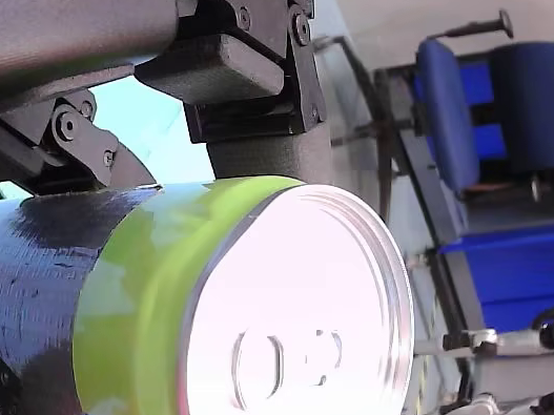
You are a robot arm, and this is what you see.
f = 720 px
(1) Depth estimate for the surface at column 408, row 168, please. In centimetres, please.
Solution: 271.8
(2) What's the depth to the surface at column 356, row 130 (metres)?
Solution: 2.193
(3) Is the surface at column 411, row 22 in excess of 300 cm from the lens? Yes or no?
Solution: No
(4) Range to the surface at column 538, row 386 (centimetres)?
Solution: 308.8
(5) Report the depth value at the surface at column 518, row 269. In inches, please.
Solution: 114.4
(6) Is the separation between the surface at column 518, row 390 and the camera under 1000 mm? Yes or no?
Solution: No
